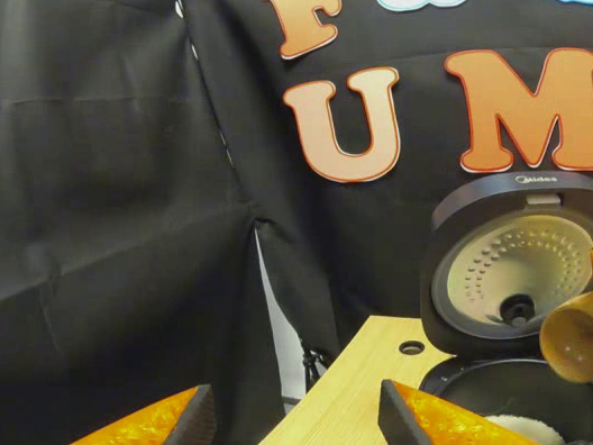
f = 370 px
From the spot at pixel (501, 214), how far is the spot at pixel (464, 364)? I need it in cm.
23 cm
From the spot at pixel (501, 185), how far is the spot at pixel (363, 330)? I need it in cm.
66 cm
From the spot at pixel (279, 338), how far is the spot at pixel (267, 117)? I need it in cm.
87 cm
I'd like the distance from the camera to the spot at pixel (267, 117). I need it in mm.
1032 mm
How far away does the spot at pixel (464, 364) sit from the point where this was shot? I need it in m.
0.38 m
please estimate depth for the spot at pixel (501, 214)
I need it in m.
0.27 m
